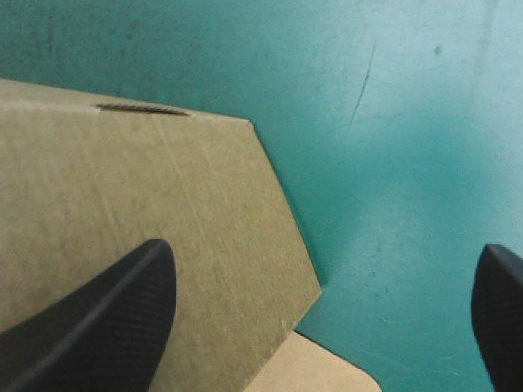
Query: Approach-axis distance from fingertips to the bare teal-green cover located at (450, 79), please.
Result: 5.5 in
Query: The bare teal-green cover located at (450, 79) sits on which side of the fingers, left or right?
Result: right
